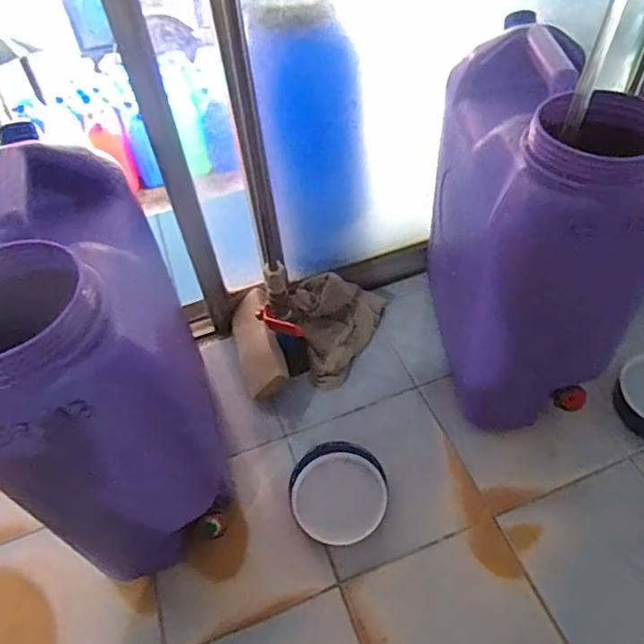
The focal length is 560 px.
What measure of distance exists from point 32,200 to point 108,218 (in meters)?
0.076

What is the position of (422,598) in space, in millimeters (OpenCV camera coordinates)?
(113, 307, 645)

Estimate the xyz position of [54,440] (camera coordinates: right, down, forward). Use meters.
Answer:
(-0.198, 0.087, 0.425)

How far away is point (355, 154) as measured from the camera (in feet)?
2.476

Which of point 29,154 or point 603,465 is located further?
point 603,465

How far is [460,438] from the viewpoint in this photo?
769 millimetres

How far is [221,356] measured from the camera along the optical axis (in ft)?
2.982

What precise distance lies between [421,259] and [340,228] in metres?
0.181

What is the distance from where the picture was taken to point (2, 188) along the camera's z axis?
0.490 meters

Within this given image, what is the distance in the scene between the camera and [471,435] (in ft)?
2.521

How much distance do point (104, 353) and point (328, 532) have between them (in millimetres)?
395

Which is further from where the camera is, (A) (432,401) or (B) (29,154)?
(A) (432,401)

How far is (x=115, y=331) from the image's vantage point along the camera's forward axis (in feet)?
1.347

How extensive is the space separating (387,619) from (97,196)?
0.542 metres

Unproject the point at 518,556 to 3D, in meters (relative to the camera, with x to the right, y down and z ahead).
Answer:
(0.228, 0.270, 0.666)

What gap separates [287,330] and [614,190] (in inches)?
15.74

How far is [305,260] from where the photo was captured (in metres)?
0.828

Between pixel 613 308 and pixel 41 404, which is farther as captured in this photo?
pixel 613 308

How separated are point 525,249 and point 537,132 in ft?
0.365

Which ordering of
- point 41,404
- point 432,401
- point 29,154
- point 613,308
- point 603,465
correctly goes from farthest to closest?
point 432,401
point 603,465
point 613,308
point 29,154
point 41,404

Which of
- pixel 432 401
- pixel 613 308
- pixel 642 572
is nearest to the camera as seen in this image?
pixel 613 308

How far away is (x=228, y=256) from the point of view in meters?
0.843

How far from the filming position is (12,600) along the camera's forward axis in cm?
68.9
